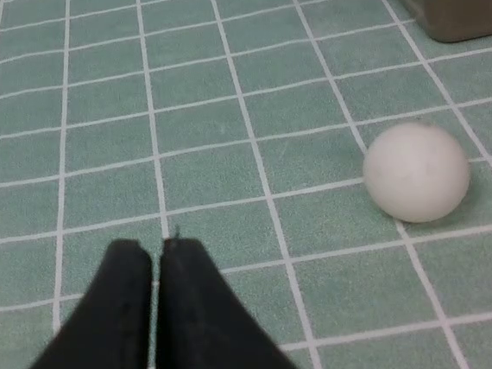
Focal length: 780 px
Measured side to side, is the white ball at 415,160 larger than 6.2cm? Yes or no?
no
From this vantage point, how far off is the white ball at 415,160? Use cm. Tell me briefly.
The camera sees the white ball at 415,160 at a depth of 30.4cm.
